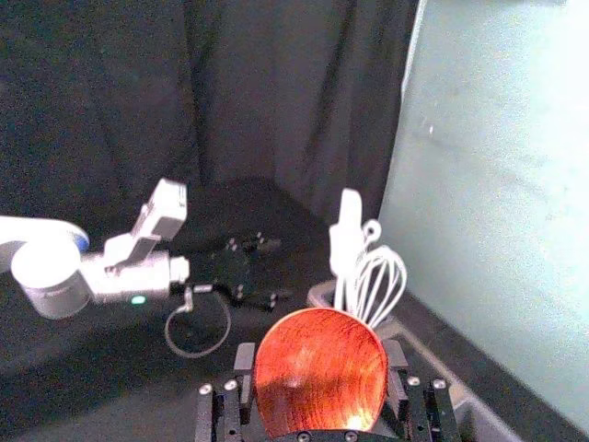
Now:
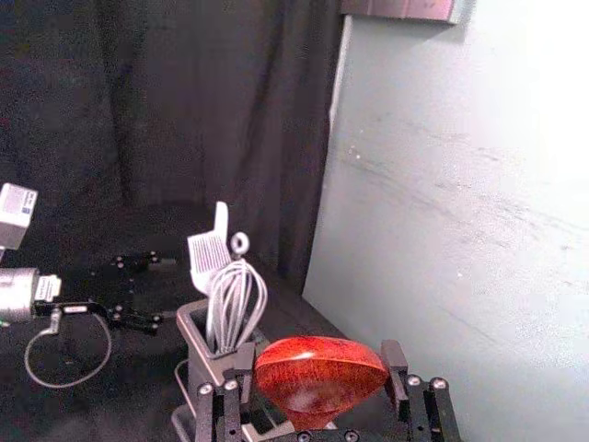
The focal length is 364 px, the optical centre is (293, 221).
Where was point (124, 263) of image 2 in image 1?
[237, 245]
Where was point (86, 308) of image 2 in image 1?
[211, 288]
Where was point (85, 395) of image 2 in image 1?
[210, 363]
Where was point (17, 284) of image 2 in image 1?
[157, 266]
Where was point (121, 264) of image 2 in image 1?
[234, 246]
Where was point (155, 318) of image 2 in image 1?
[272, 296]
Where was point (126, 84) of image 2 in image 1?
[206, 65]
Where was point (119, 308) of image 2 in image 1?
[240, 287]
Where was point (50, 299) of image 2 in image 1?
[183, 280]
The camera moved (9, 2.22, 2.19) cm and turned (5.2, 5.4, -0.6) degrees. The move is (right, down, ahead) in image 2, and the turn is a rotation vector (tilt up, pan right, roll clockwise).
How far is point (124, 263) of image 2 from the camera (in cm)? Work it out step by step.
In image 1: (237, 245)
Lens distortion: small
With the camera's turn undone = (237, 245) rotated by (-5.2, -5.4, 0.6) degrees = (200, 279)
Disparity in x = 200 − 124 = 76 px
Pixels from centre = 200 − 293 = -93 px
Depth = (focal length × move right − pixels from centre × move ahead) ÷ disparity = (364 × 9 − (-93) × 2.19) ÷ 76 = (3276 − (-203.67)) ÷ 76 = 3479.67 ÷ 76 = 45.8 cm
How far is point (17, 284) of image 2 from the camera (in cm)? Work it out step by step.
In image 1: (157, 266)
Lens distortion: small
With the camera's turn undone = (157, 266) rotated by (-5.2, -5.4, 0.6) degrees = (113, 301)
Disparity in x = 113 − 17 = 96 px
Pixels from centre = 113 − 293 = -180 px
Depth = (focal length × move right − pixels from centre × move ahead) ÷ disparity = (364 × 9 − (-180) × 2.19) ÷ 96 = (3276 − (-394.2)) ÷ 96 = 3670.2 ÷ 96 = 38.2 cm
